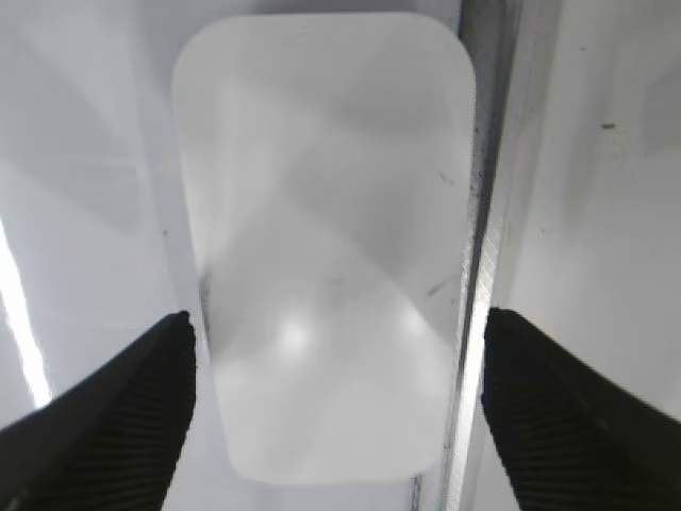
### From where this photo was taken, how far away is the surface at 293,333? Use cm.
Looking through the camera, the surface at 293,333 is about 12.6 centimeters away.

### Please determine how far apart the surface at 305,144 and the surface at 137,47 are. Use cm.
Between the surface at 305,144 and the surface at 137,47, the distance is 5.4 centimeters.

### Could you estimate how far the surface at 3,462 is from the camera? Use cm.
The distance from the camera to the surface at 3,462 is 6.5 centimeters.

### Is the surface at 137,47 farther from the camera than the surface at 588,182, or is it the other way around?
Given the surface at 137,47 and the surface at 588,182, the farther one from the lens is the surface at 588,182.

### Let me check the distance from the surface at 441,158 to the surface at 293,333. Use cm.
As the crow flies, the surface at 441,158 to the surface at 293,333 is 5.4 centimeters.

